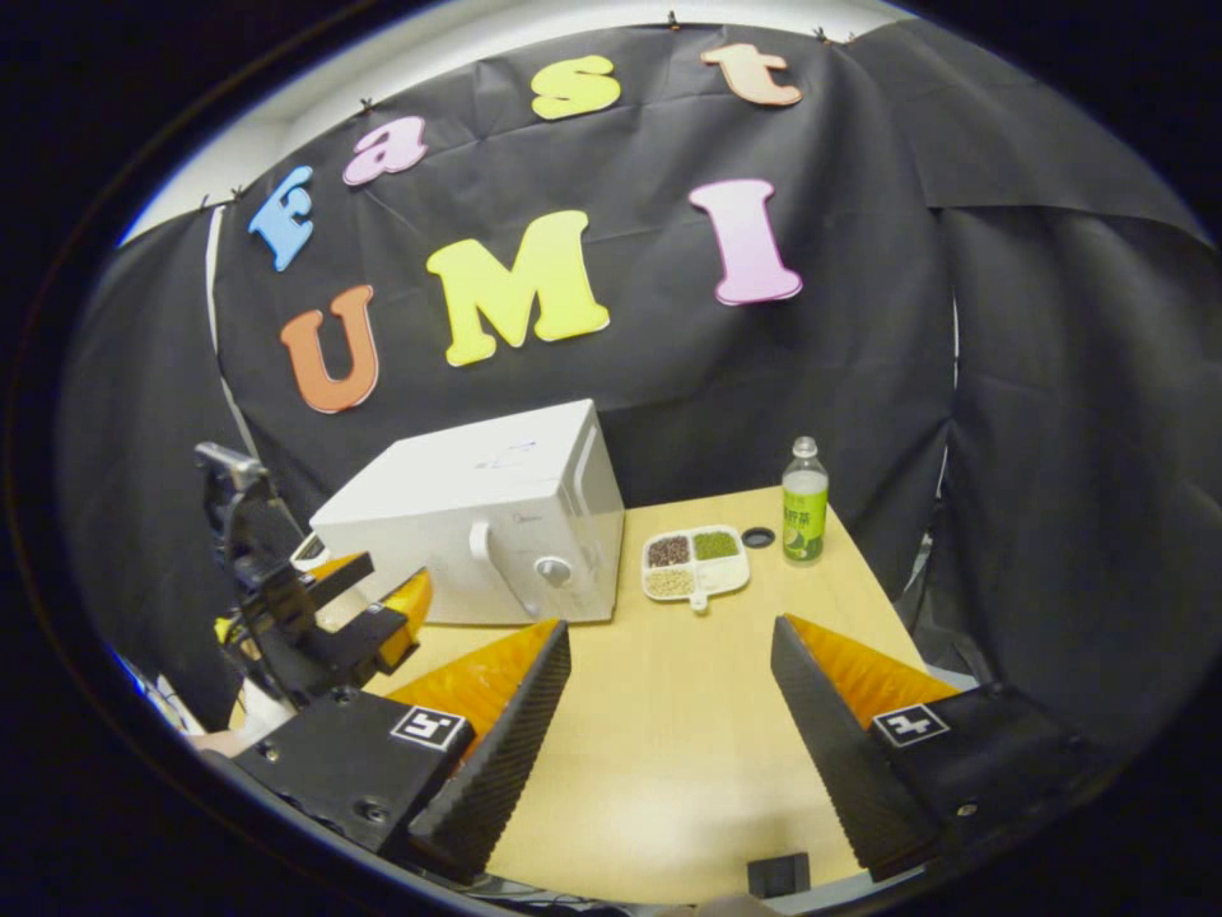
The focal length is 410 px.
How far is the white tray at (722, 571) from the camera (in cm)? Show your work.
True size ~ 16.3 cm
Opposite edges: (642, 577), (748, 562)
Apparent size = sqrt((748 - 642)**2 + (577 - 562)**2) = 107 px
Distance = focal length * true size / apparent size = 410 * 16.3 / 107 = 62.5 cm
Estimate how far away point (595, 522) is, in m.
0.527
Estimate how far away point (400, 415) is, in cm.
78.3
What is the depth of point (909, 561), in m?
1.074
